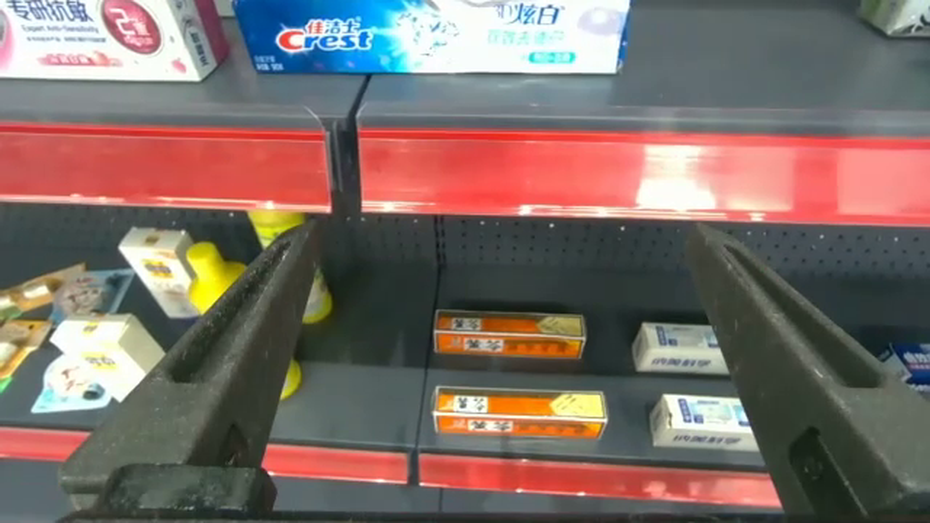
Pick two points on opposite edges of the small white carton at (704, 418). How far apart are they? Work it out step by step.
True size ≈ 5.7 cm
Edges: (703, 447), (705, 396)
Size in pixels = √((705 − 703)² + (447 − 396)²) = 51 px
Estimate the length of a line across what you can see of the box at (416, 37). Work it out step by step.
True size ≈ 19.9 cm
Edges: (244, 37), (624, 37)
Size in pixels = 624 − 244 = 380 px
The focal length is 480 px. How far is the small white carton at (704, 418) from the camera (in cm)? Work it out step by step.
Depth = focal length × true size / size in pixels = 480 × 5.7 / 51 = 53.6 cm
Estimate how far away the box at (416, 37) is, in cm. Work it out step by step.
Depth = focal length × true size / size in pixels = 480 × 19.9 / 380 = 25.1 cm
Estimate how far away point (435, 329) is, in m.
0.596
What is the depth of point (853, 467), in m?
0.070
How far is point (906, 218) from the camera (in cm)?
22.7
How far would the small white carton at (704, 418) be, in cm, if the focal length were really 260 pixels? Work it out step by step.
Depth = focal length × true size / size in pixels = 260 × 5.7 / 51 = 29.1 cm
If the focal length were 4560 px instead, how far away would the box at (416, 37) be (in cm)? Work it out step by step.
Depth = focal length × true size / size in pixels = 4560 × 19.9 / 380 = 238.8 cm
